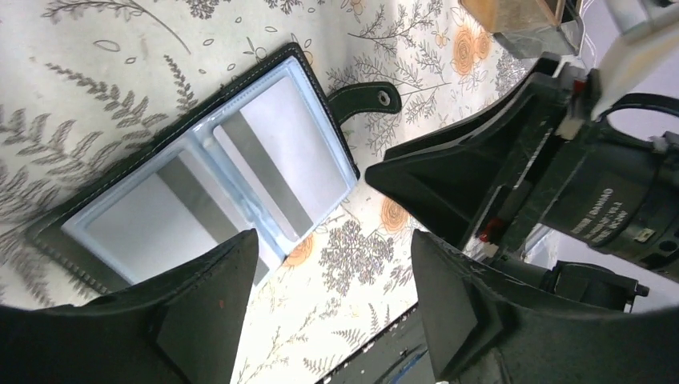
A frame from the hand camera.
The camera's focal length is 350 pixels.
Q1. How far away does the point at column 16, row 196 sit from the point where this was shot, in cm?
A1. ~12.9 centimetres

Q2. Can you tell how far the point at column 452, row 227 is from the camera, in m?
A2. ~0.203 metres

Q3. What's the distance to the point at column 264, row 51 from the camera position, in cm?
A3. ~19.0 centimetres

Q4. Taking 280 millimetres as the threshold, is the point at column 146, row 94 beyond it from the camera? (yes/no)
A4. no

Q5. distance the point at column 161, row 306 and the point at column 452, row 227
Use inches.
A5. ~6.7 inches

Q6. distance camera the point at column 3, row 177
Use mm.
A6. ~126 millimetres

